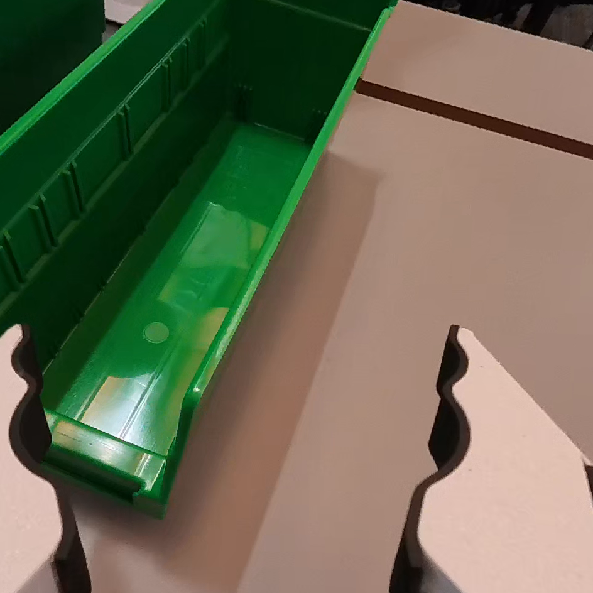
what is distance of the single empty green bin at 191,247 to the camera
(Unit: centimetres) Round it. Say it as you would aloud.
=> thirty centimetres
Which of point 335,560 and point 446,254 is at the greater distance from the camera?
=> point 446,254
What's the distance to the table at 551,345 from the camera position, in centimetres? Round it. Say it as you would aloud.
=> thirty-one centimetres
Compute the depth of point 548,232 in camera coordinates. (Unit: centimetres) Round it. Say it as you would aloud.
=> thirty-seven centimetres
